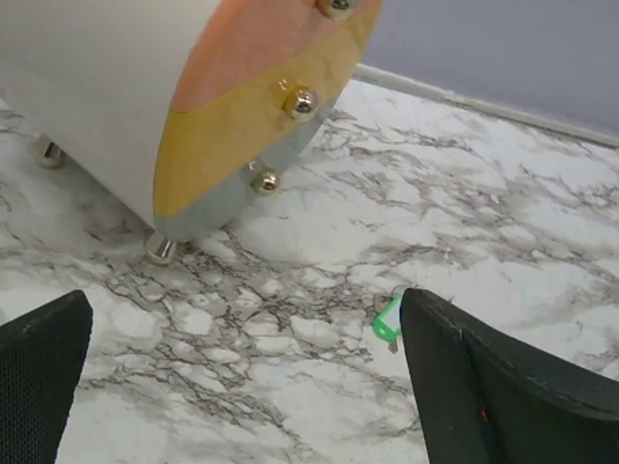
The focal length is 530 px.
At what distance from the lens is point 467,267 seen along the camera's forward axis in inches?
19.88

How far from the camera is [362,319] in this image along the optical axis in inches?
16.86

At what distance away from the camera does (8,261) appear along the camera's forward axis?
1.169 ft

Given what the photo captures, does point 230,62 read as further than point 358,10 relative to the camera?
No

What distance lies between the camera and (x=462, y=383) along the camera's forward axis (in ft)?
0.351

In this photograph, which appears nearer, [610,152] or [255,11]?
[255,11]

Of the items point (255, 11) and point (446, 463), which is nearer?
point (446, 463)

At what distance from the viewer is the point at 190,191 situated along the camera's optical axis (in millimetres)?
307

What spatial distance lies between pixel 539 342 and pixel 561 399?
44.1 centimetres

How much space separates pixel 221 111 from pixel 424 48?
1.460 ft

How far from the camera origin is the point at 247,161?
0.353 meters

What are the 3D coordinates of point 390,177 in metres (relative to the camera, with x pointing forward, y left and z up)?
(0.544, -0.081, 0.055)

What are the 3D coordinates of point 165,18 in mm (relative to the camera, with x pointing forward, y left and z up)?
(233, 64, 95)

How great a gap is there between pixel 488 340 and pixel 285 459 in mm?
275

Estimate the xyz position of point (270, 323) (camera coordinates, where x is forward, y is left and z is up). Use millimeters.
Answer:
(398, 30, -69)

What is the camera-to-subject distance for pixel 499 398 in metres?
0.091

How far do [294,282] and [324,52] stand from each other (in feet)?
0.588

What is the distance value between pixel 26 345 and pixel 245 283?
1.013ft

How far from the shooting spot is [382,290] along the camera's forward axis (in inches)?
17.84

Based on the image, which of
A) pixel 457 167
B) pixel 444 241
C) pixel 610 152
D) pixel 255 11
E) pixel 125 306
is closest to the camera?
pixel 255 11

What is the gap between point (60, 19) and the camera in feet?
0.849

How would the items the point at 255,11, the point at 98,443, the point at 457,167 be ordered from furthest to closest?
the point at 457,167
the point at 98,443
the point at 255,11

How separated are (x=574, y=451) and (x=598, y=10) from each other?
679 mm
